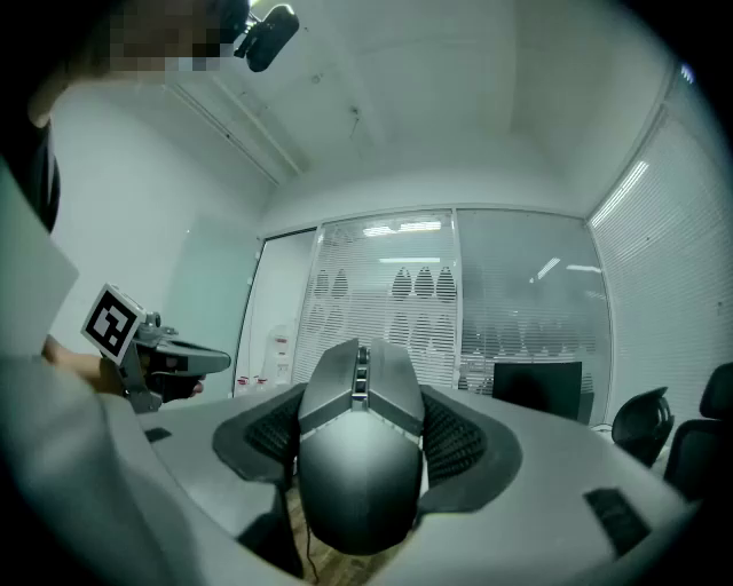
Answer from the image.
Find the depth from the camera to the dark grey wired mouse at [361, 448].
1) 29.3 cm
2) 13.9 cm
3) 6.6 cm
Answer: 3)
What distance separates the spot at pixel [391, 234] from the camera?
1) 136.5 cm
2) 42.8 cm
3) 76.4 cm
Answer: 1)
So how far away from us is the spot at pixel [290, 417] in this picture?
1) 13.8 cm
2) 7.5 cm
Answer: 2)
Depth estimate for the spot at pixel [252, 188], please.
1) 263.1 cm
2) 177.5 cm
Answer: 2)
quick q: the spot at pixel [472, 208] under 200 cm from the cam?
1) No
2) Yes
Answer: 2)
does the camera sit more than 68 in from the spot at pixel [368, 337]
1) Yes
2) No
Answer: 2)
